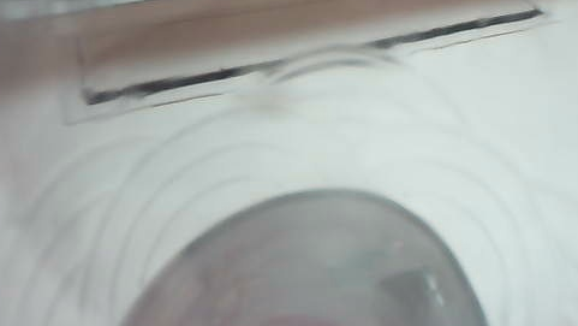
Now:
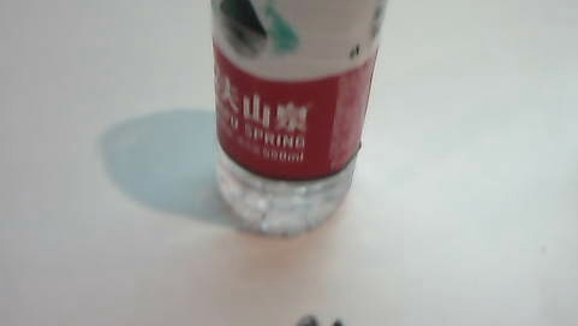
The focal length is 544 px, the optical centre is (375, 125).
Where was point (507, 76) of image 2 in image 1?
out of view
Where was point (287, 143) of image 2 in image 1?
out of view
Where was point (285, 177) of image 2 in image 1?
out of view
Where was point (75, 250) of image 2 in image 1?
out of view
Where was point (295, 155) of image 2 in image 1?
out of view
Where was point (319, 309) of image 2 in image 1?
out of view
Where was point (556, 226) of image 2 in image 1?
out of view
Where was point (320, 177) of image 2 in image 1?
out of view
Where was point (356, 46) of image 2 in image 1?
out of view
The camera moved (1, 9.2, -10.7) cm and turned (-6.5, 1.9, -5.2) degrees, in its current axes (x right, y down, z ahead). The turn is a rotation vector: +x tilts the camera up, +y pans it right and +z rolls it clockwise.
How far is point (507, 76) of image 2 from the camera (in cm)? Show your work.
In image 1: out of view, so can't triangulate
Depth ≈ 37.2 cm
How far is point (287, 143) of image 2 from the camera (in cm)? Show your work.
In image 1: out of view, so can't triangulate
Depth ≈ 20.9 cm
